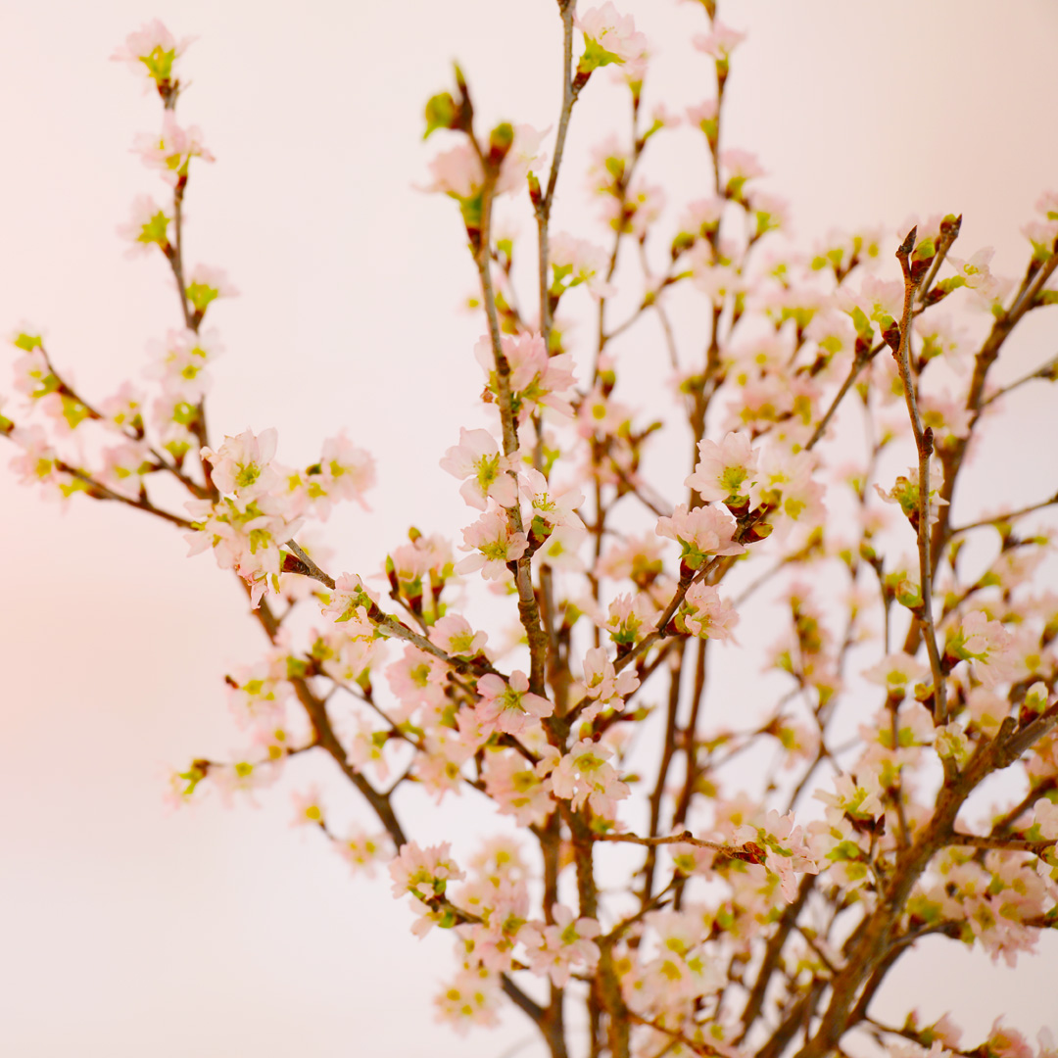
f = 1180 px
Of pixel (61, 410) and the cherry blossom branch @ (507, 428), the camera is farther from pixel (61, 410).
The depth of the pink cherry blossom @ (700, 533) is 37.3 centimetres.
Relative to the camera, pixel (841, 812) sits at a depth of 44.9 centimetres.
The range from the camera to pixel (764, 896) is 52.3 centimetres.
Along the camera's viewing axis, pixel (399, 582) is 44.0 centimetres out.
